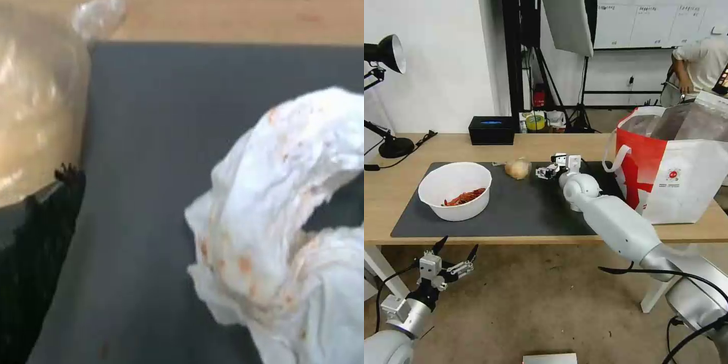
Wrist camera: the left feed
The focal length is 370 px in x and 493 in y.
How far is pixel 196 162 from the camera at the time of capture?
149 mm

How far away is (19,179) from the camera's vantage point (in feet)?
0.441

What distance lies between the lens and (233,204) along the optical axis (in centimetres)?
9.7

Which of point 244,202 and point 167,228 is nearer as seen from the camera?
point 244,202

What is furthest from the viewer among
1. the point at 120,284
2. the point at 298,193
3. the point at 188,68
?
the point at 188,68

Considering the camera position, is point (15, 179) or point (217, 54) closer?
point (15, 179)

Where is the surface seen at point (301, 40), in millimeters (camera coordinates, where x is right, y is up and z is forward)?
(58, 51, 177)

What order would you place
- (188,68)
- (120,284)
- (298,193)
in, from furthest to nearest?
(188,68), (120,284), (298,193)

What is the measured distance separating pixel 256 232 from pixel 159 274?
4.5 cm

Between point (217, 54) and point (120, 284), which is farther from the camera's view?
point (217, 54)

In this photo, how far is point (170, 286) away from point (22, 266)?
0.159 ft

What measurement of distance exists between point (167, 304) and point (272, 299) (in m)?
0.041

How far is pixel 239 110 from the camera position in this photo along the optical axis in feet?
0.518

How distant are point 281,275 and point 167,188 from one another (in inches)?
2.50

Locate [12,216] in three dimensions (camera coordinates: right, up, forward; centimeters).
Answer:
(-4.3, -0.6, 9.7)

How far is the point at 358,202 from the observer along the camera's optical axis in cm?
12.1

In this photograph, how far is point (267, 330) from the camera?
0.308ft

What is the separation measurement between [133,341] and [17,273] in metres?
0.042

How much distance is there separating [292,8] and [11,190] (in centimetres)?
14.9

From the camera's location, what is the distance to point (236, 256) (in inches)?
3.73

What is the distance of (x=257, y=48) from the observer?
177 millimetres

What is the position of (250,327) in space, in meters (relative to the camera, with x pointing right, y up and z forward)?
(0.018, -0.028, 0.096)

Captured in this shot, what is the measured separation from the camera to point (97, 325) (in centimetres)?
12.4
